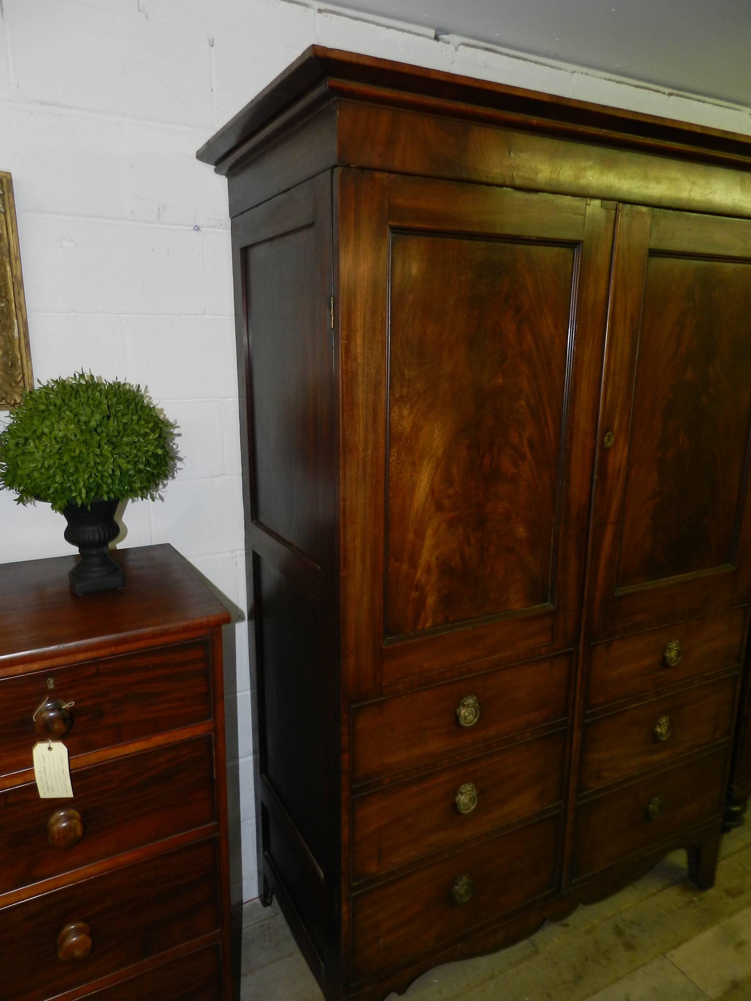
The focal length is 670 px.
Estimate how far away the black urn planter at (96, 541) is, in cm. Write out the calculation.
Endpoints: (92, 502), (98, 592)
True size: about 16.3 cm
Apparent size = sqrt((98 - 92)^2 + (592 - 502)^2) = 90 px
Depth = focal length * true size / apparent size = 670 * 16.3 / 90 = 121.3 cm
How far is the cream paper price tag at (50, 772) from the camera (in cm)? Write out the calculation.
Endpoints: (48, 741), (55, 798)
True size: about 9.0 cm
Apparent size = sqrt((55 - 48)^2 + (798 - 741)^2) = 57 px
Depth = focal length * true size / apparent size = 670 * 9.0 / 57 = 105.8 cm
